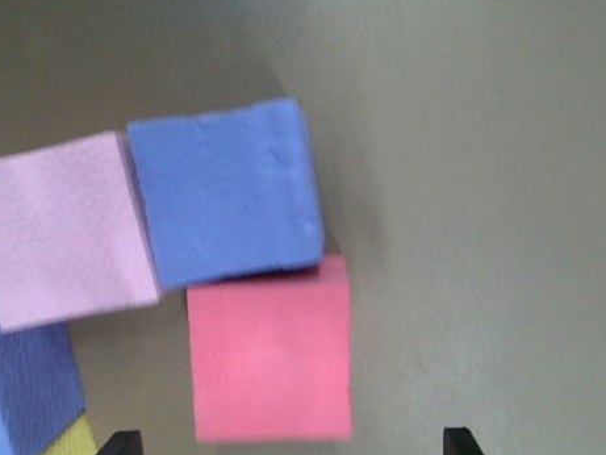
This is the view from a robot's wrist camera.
Determine whether pixel (558, 410) or pixel (44, 297) is closer to the camera.

pixel (44, 297)

Any idea how far pixel (473, 163) is from pixel (431, 196)? Give it in m.

0.024

Estimate the true distance between pixel (590, 7) and pixel (371, 354). Give it in m.

0.187

What's the depth of pixel (487, 108) in this frame? Give it in m.

0.230

Tell me the distance from the viewpoint to pixel (431, 196). Give it in m.

0.235

Calculate the distance from pixel (487, 108) to pixel (558, 410). Give it in m.

0.151

Are the camera and pixel (590, 7) separated by more than 0.38 meters? Reply YES or NO.

NO

Distance of pixel (371, 354) from the lens? Give it in m.

0.243

